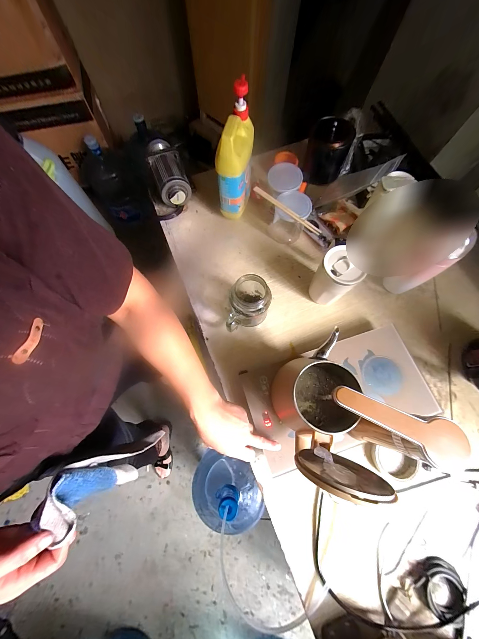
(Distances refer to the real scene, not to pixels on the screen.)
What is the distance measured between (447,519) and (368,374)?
29.7 centimetres

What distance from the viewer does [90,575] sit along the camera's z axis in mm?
939

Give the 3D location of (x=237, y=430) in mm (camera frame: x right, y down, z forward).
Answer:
(-4, 187, 378)

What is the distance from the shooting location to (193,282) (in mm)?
591

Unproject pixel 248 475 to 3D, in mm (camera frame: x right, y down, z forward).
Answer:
(31, 517, 744)

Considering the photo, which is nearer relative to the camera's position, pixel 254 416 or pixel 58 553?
pixel 58 553

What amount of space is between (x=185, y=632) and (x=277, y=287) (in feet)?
4.632

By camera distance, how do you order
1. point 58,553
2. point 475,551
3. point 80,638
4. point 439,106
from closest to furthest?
point 58,553
point 475,551
point 439,106
point 80,638

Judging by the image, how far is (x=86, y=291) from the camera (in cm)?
24.7

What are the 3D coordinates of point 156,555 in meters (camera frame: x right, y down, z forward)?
(-0.362, 1.024, 0.972)

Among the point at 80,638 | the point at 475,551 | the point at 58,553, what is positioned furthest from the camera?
the point at 80,638

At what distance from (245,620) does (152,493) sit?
0.611 meters

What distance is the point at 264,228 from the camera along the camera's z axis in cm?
64.4

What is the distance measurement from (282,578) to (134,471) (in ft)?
3.286

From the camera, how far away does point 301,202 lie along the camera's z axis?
0.568 meters

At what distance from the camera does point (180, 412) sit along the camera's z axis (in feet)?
3.737

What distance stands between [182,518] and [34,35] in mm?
2153

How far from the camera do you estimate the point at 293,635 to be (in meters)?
0.903

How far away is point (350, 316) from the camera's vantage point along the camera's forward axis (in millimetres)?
558

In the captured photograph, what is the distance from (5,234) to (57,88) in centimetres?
153.6

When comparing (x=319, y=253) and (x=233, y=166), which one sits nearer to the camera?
(x=233, y=166)

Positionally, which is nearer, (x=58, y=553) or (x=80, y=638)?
(x=58, y=553)

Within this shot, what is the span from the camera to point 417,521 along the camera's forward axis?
0.429 metres
